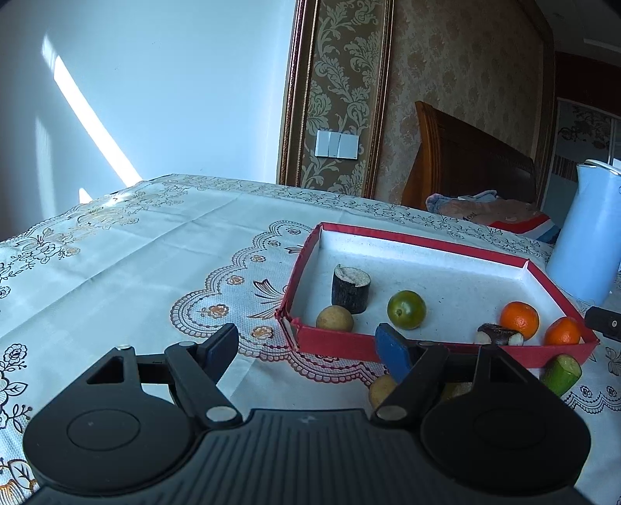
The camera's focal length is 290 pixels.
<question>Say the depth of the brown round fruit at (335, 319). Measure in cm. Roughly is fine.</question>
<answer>approx. 21 centimetres</answer>
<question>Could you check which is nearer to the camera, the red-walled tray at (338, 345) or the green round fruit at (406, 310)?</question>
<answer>the red-walled tray</answer>
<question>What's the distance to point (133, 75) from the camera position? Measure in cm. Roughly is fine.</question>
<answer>approx. 61 centimetres</answer>
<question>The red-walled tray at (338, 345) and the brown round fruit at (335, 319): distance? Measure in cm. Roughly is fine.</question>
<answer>approx. 2 centimetres</answer>
